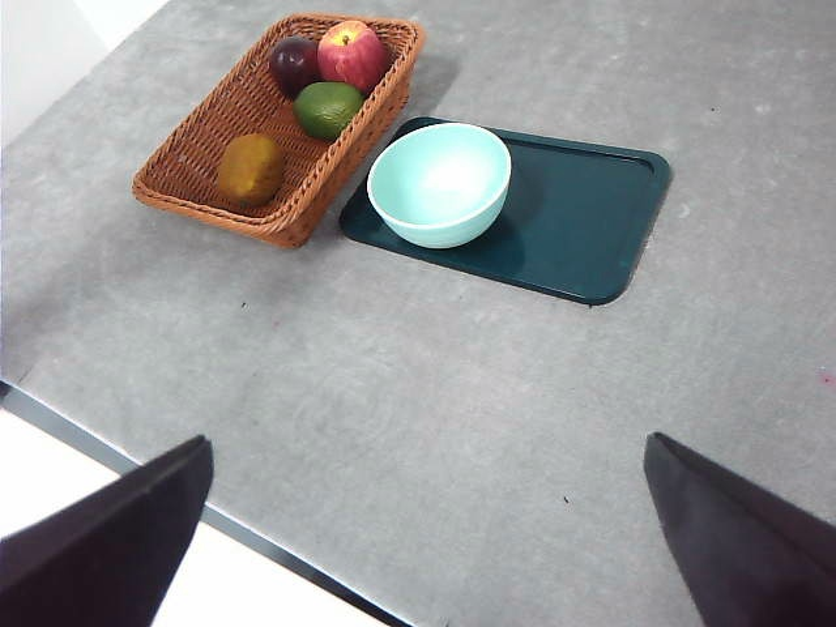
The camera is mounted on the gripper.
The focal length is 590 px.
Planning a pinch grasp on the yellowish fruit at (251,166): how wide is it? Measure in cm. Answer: About 6.0cm
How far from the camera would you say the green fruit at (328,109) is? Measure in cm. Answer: About 56.9cm
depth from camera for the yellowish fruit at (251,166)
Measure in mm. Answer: About 542mm
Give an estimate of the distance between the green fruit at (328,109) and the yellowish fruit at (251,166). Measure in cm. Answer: About 9.5cm
